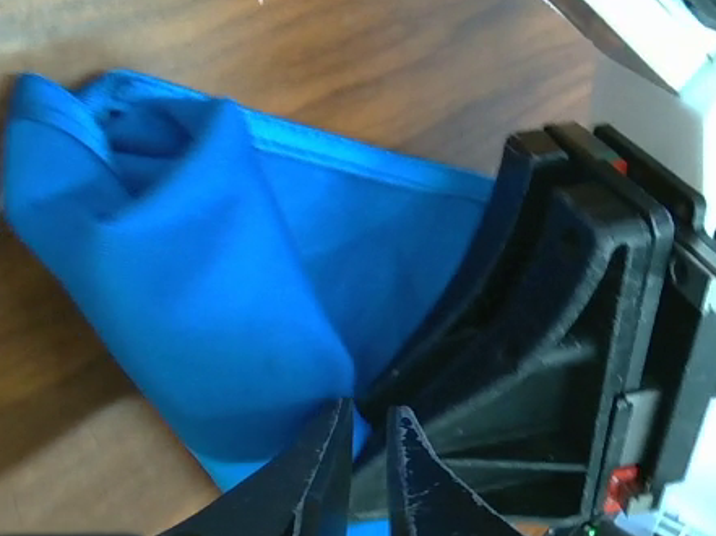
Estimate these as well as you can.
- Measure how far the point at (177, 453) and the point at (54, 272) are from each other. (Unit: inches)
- 2.8 inches
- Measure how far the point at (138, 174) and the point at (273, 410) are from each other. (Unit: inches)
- 2.3 inches
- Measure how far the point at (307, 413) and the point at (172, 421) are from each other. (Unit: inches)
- 1.2 inches
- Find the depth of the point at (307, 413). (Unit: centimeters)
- 15.0 centimeters
